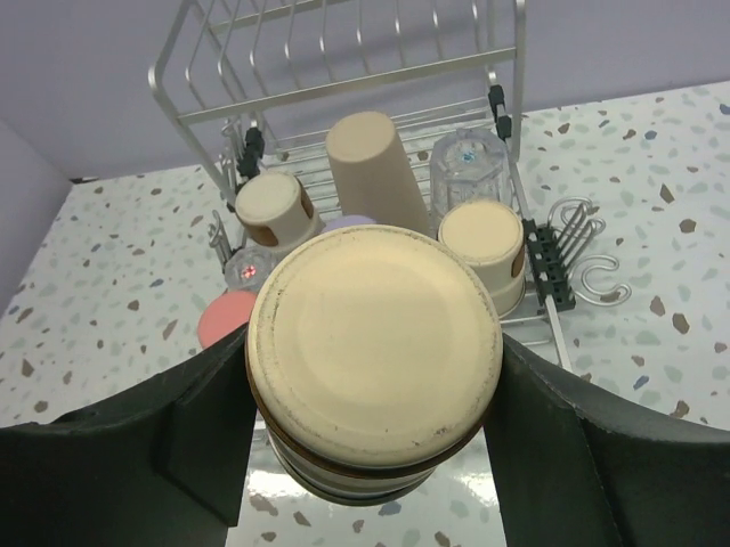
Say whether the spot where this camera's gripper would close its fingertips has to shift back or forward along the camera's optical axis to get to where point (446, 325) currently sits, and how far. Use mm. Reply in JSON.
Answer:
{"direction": "back", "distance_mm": 33}

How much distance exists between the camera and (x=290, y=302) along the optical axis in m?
0.117

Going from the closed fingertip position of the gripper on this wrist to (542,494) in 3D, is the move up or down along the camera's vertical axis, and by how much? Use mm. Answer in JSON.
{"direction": "down", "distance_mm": 24}

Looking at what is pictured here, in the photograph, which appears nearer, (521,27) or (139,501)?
(139,501)

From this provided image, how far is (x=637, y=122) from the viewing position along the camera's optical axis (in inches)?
20.99

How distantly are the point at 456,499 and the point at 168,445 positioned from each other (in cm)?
33.8

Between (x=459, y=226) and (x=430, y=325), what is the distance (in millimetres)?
245

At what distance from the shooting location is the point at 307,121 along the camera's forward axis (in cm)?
62.4

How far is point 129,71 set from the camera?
576 millimetres

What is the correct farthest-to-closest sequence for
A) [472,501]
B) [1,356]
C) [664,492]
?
[1,356] → [472,501] → [664,492]

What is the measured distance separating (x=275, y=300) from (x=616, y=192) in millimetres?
481

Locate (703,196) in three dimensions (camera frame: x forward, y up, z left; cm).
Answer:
(46.0, 8.7, -34.2)

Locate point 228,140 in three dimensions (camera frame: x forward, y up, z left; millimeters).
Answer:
(500, 156, 163)

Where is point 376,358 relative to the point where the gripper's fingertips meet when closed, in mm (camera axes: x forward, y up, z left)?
(-38, -1, -2)

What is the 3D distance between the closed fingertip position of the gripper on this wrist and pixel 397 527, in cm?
28.2

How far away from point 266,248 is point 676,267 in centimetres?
39.6

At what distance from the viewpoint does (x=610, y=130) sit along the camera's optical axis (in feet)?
1.758

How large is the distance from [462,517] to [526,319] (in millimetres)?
185

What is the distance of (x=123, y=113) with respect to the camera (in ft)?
2.083

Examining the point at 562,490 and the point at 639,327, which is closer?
the point at 562,490

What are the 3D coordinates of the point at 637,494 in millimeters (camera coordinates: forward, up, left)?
(58, -28, -34)

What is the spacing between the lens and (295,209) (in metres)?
0.413

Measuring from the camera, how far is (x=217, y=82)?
0.582 m

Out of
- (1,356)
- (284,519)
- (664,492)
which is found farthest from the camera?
(1,356)

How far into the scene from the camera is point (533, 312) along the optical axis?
0.436 metres

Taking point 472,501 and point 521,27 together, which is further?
point 472,501

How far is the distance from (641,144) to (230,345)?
21.80 inches
